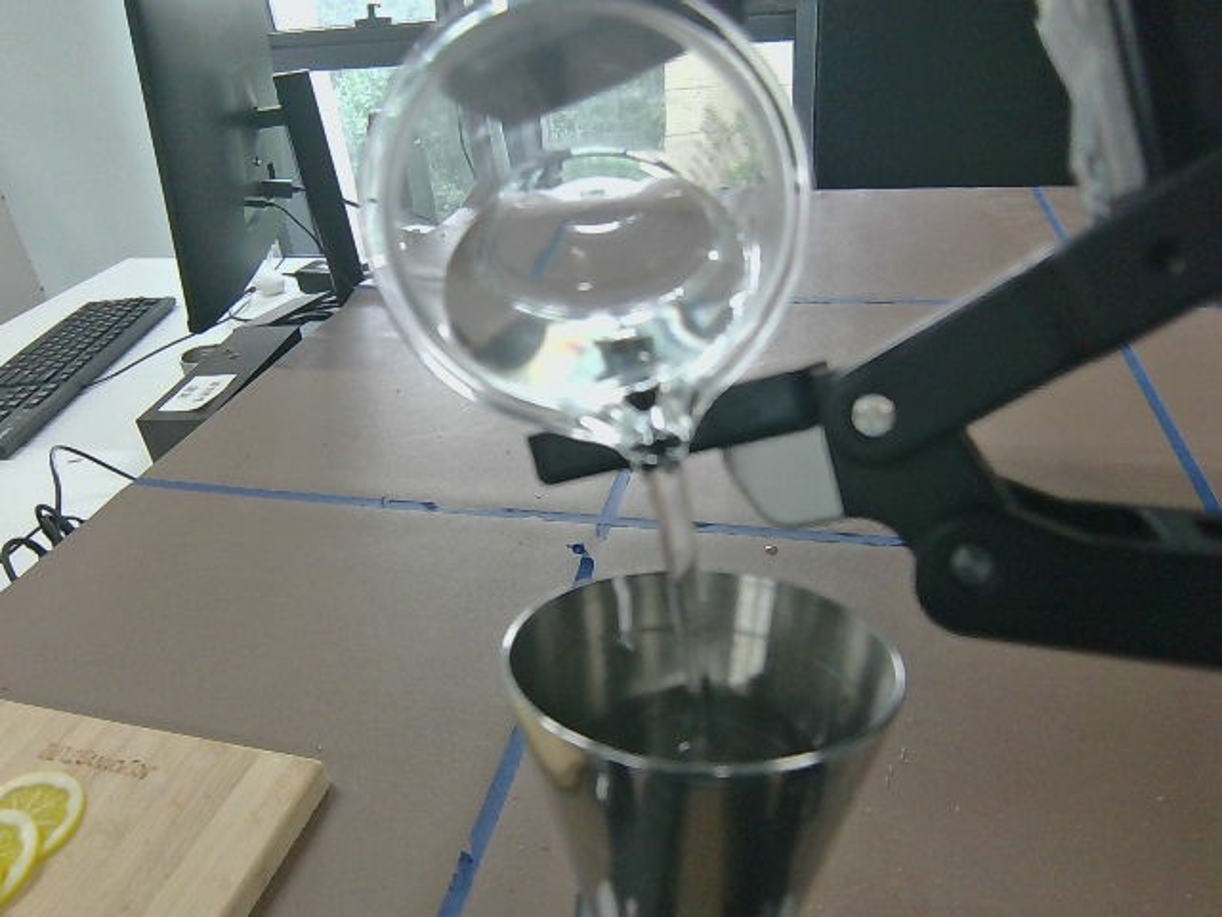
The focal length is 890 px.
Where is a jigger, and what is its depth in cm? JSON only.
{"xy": [804, 686], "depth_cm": 19.2}
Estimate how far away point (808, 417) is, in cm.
10.8
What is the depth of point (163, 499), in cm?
69.8
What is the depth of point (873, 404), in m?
0.101
